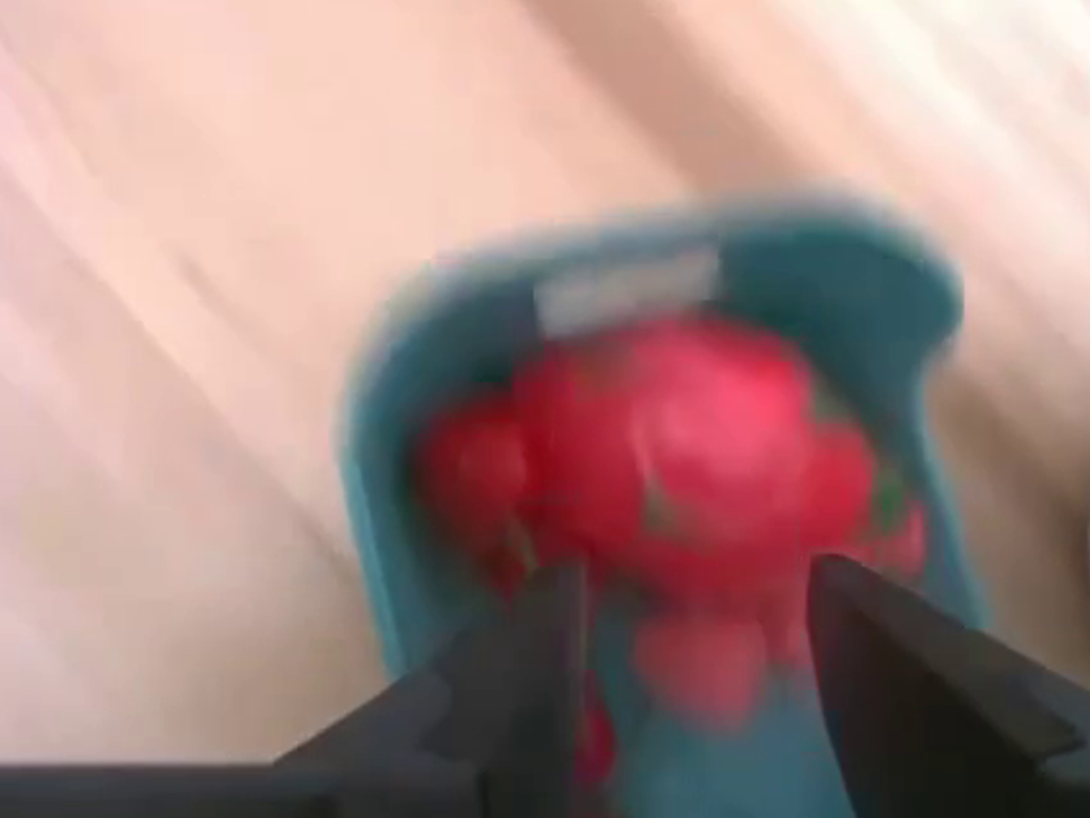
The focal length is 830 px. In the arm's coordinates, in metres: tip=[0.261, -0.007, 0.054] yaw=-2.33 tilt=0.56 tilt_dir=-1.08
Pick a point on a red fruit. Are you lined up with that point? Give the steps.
Red fruit: pixel (701, 652)
Spot straight below the gripper: (657, 579)
Gap right in the image ≈ 0.012 m
Gap up in the image ≈ -0.014 m
Image right, in the arm's axes = (cos(yaw), sin(yaw)) = (cos(-2.33), sin(-2.33)) = (-0.688, -0.725)
Image up, in the arm's axes = (-sin(yaw), cos(yaw)) = (0.725, -0.688)
Move = gap right × image right + gap up × image up = 0.012 × (-0.688, -0.725) + (-0.014) × (0.725, -0.688) = (-0.018, 0.001) m
New position = tip + move = (0.261, -0.007) + (-0.018, 0.001) = (0.243, -0.006) m
Distance to move = √((-0.018)² + 0.001²) = 0.018 m
Lined up (within 0.02 m)? 0.018 < 0.02, so yes
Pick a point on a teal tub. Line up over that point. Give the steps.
Teal tub: pixel (809, 267)
Spot straight below the gripper: (657, 579)
Gap right in the image ≈ 0.025 m
Gap up in the image ≈ 0.054 m
Image right, in the arm's axes = (cos(yaw), sin(yaw)) = (cos(-2.33), sin(-2.33)) = (-0.688, -0.725)
Image up, in the arm's axes = (-sin(yaw), cos(yaw)) = (0.725, -0.688)
Move = gap right × image right + gap up × image up = 0.025 × (-0.688, -0.725) + 0.054 × (0.725, -0.688) = (0.022, -0.055) m
New position = tip + move = (0.261, -0.007) + (0.022, -0.055) = (0.283, -0.062) m
Distance to move = √(0.022² + (-0.055)²) = 0.059 m
Lined up already (within 0.02 m)? 0.059 ≥ 0.02, so no
